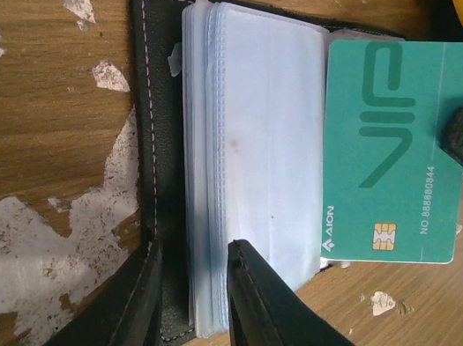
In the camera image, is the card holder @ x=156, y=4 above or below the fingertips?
Above.
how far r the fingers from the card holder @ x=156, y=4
Roughly 7.1 cm.
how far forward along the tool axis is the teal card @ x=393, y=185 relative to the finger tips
Roughly 3.5 cm.
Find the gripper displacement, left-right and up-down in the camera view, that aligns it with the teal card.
Right by 7.3 cm, up by 0.2 cm.
